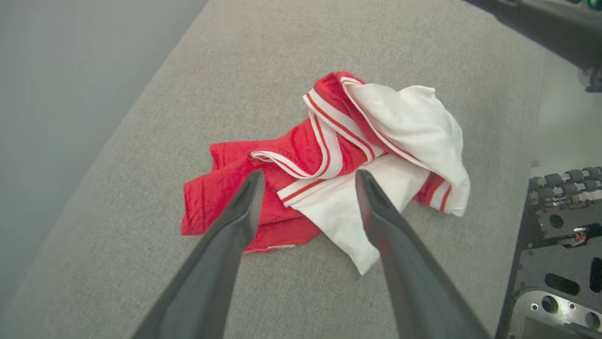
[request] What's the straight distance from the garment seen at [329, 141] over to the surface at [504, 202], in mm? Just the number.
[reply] 191
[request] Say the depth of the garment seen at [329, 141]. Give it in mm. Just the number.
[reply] 213
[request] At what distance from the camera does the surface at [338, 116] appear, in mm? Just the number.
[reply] 204
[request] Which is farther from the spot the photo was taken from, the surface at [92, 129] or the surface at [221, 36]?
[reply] surface at [92, 129]
